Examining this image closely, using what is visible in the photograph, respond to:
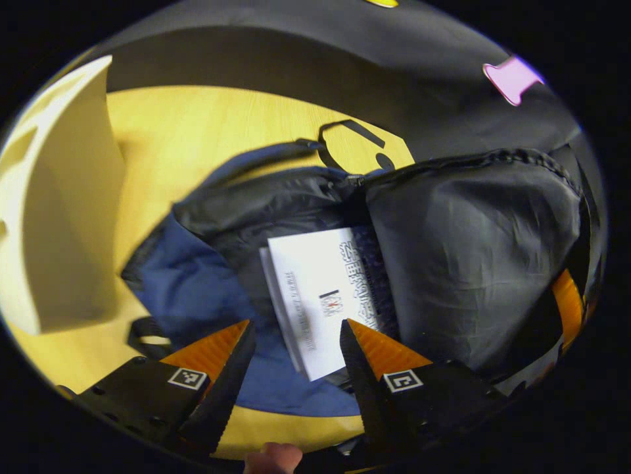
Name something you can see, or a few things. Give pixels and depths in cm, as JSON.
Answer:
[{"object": "wooden table", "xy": [190, 125], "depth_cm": 21.8}]

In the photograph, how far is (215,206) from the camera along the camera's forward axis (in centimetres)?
16.6

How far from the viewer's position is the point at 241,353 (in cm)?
10.1

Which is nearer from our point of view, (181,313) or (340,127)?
(181,313)

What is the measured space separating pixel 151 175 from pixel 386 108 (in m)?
0.474

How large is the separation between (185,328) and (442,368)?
0.199 metres

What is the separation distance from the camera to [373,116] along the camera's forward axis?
0.407 metres

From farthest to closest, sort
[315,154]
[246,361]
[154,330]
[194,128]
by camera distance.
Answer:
[315,154] → [194,128] → [154,330] → [246,361]

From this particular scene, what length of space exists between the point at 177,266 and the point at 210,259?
0.109ft

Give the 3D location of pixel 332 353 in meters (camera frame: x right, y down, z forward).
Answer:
(0.019, 0.132, 0.179)

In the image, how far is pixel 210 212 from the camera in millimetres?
164

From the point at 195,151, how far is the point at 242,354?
0.263m

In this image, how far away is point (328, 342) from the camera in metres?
0.181

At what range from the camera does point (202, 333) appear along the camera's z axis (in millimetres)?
153

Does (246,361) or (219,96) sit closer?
(246,361)

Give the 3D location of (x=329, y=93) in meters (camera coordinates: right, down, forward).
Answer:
(0.034, -0.320, 0.318)

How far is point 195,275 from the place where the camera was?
0.168 metres

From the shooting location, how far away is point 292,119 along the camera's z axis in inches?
12.46
